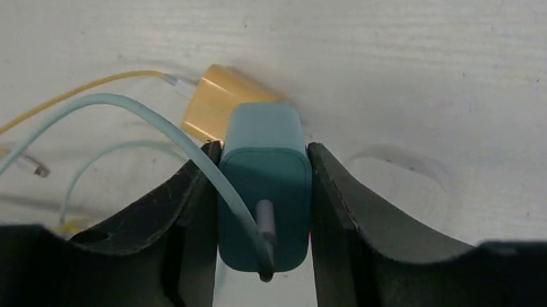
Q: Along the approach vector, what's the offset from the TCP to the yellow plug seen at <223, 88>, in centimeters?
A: 7.8 centimeters.
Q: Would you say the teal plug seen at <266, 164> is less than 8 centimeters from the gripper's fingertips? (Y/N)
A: Y.
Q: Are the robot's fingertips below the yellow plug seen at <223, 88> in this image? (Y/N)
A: Y.
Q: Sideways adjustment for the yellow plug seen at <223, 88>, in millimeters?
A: Left by 24 millimeters.
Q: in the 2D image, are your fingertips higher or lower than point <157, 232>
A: Higher.
